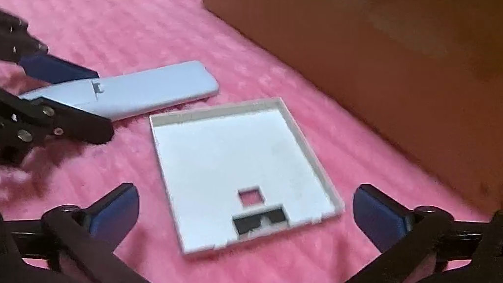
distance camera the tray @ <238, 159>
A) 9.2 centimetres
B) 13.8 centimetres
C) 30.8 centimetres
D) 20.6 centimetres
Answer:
D
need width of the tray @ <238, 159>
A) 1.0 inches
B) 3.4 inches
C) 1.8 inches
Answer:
B
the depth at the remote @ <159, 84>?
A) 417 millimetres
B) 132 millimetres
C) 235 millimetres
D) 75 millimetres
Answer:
C
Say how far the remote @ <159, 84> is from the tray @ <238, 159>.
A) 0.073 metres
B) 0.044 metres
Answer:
A
